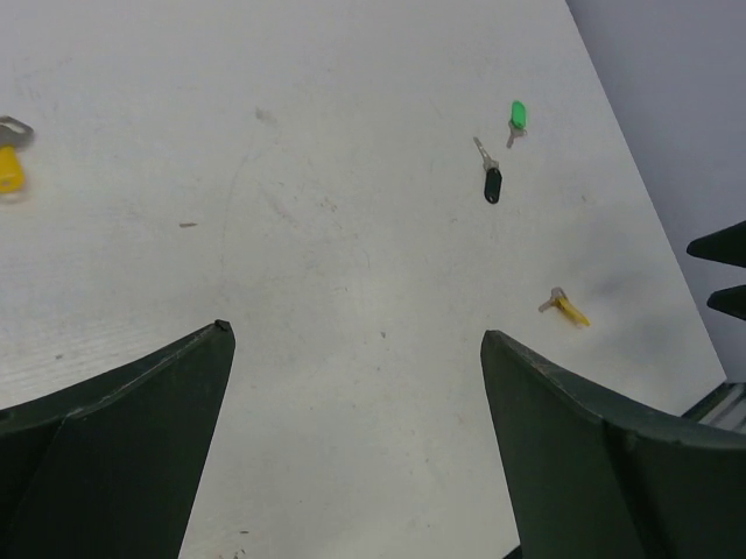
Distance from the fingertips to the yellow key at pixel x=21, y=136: 30.4 cm.
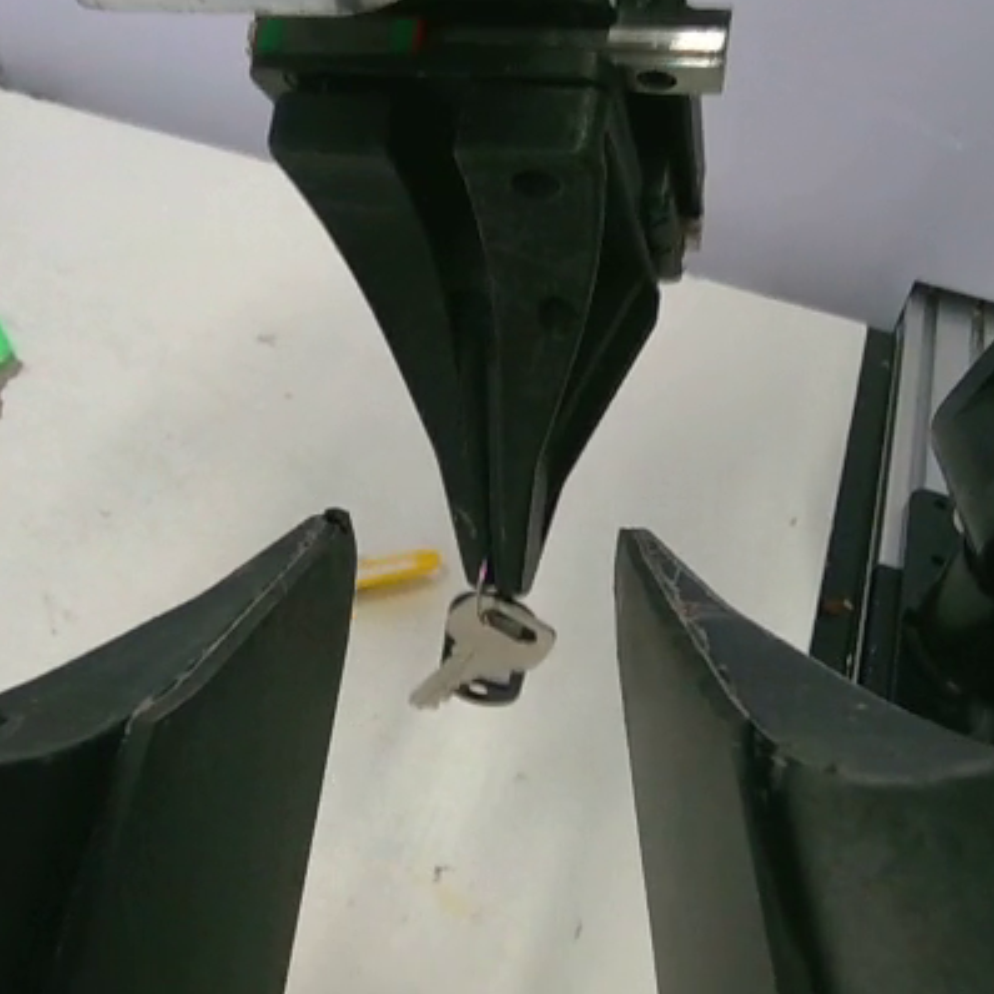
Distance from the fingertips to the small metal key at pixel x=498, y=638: 8.5 cm.
